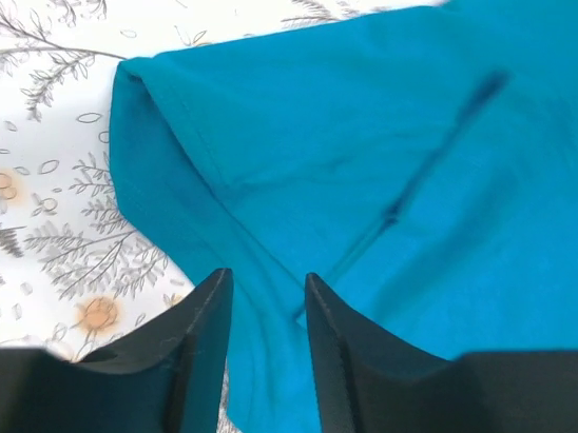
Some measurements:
- the spot at pixel (409, 242) depth from viewpoint (cm): 23.4
- more distant: the spot at pixel (336, 21) or the spot at pixel (365, 243): spot at pixel (365, 243)
- deeper object, the spot at pixel (179, 66) vs the spot at pixel (421, 295): spot at pixel (421, 295)
- the spot at pixel (379, 136) camera distance (cm): 20.9
- depth at the spot at pixel (242, 237) (cm): 21.7
- the spot at pixel (179, 66) → the spot at pixel (365, 243) length (cm): 13.1
